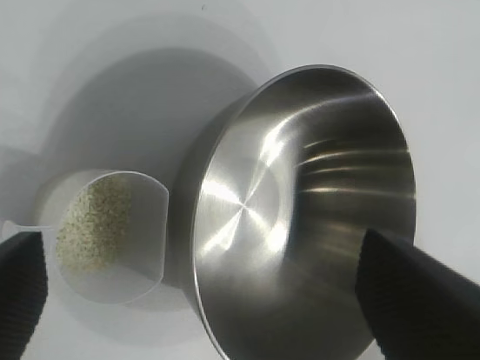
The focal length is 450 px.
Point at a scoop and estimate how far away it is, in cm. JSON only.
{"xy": [125, 280], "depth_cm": 28.0}
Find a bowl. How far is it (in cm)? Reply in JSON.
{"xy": [303, 165], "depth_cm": 38.5}
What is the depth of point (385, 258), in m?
0.11
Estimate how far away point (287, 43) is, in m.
0.42
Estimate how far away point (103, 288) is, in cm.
27.2
